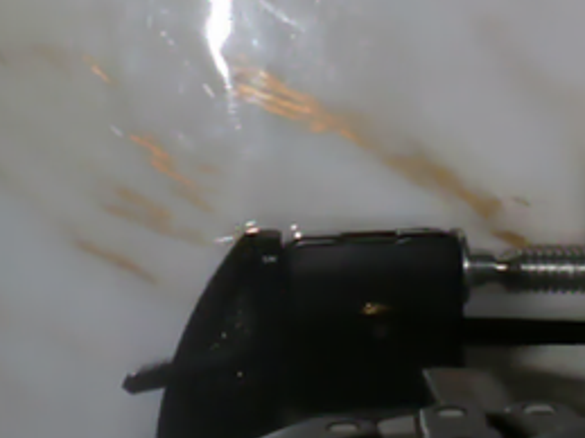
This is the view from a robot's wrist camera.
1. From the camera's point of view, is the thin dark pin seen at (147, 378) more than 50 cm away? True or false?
false
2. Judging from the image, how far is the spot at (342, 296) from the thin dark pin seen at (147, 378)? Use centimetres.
~6.8 cm
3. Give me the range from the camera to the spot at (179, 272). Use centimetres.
~34.2 cm
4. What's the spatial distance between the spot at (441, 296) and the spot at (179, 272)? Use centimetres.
~8.7 cm
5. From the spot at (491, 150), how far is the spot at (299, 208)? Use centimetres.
~6.8 cm
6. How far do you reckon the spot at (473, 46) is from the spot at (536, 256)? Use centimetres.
~7.3 cm
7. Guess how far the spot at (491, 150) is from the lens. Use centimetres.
~34.4 cm
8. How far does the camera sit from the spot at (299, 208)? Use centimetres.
~34.2 cm
